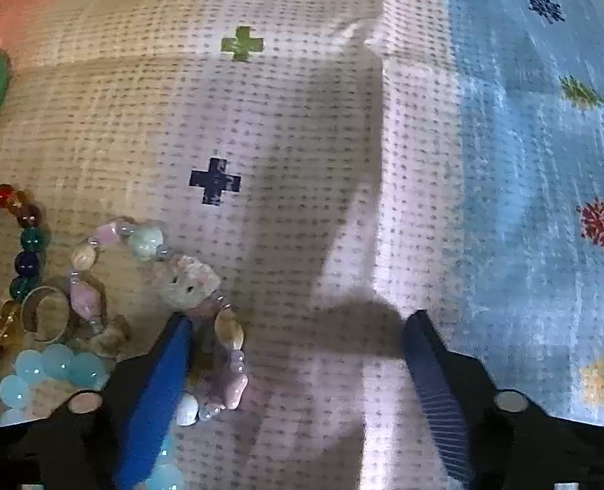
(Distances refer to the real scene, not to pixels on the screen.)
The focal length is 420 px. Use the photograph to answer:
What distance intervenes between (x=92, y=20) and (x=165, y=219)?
0.118 m

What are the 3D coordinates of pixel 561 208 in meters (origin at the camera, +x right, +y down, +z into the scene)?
(0.094, -0.012, 0.129)

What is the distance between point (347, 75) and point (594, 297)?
4.77 inches

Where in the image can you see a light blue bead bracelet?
(58, 364)

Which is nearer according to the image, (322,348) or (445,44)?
(322,348)

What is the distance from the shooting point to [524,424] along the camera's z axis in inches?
2.67

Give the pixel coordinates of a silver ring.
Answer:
(44,314)

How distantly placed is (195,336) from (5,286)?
79 mm

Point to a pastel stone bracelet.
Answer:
(189,284)

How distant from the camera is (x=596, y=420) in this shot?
4.23 inches

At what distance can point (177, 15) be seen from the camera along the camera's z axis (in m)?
0.155

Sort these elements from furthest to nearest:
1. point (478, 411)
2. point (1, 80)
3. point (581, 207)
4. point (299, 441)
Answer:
point (1, 80) → point (581, 207) → point (299, 441) → point (478, 411)

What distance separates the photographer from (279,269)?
123mm

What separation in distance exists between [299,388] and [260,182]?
6.5 cm

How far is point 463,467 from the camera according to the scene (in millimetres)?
67

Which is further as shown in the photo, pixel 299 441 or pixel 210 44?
pixel 210 44

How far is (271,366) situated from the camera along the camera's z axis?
115mm

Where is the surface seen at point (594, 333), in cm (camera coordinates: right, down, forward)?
(10.2, 3.3, 11.7)

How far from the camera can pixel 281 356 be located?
0.380ft

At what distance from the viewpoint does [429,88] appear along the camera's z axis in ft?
0.459
